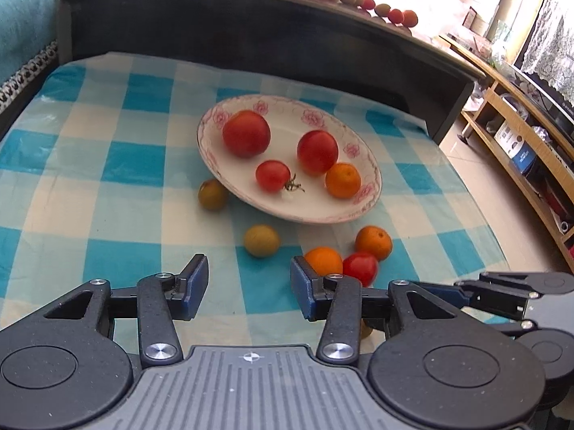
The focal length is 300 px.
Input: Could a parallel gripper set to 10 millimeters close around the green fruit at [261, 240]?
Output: no
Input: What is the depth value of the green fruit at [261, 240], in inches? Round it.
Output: 9 inches
